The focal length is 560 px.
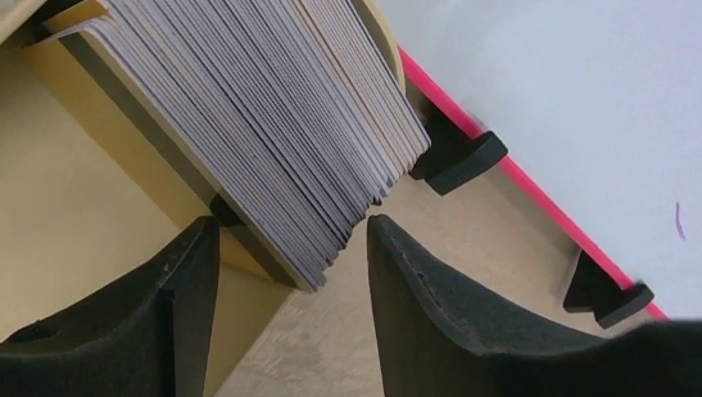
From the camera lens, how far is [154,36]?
10.8 centimetres

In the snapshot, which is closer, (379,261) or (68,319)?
(68,319)

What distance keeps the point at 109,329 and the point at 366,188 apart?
8.7 cm

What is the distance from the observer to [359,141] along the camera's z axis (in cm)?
14.5

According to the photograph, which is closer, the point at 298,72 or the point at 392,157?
the point at 298,72

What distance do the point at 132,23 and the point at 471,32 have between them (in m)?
0.123

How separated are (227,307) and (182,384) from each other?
0.095m

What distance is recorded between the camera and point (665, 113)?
9.04 inches

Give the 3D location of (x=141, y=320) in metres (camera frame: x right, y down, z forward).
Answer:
(-0.030, 0.017, 0.078)

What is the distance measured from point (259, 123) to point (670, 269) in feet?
0.850

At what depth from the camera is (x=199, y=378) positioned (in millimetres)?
118

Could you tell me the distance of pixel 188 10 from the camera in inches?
4.37

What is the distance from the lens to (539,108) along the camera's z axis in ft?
0.718

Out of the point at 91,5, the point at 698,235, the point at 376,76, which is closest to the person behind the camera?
the point at 91,5

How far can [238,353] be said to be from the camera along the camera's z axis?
205 millimetres

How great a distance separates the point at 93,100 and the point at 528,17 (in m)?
0.142

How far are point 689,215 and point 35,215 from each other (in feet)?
0.905

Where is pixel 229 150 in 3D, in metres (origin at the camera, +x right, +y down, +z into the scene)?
(-0.028, -0.011, 0.124)

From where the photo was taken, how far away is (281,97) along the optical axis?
0.423ft

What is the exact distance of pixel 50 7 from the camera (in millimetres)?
112

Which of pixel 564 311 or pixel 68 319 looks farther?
pixel 564 311

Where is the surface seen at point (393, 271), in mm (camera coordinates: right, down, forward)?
(8, 14, 111)

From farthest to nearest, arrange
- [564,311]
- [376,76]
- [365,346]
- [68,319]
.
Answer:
[564,311] > [365,346] > [376,76] > [68,319]
